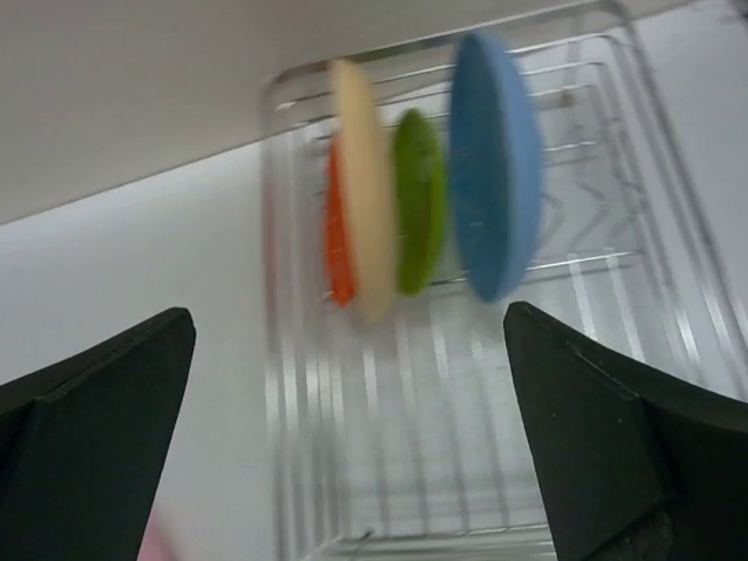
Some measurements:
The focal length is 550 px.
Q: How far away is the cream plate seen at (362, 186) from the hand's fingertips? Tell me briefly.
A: The separation between the fingertips and the cream plate seen at (362, 186) measures 6.9 inches.
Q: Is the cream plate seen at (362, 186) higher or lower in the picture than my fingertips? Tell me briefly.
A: The cream plate seen at (362, 186) is higher in the picture.
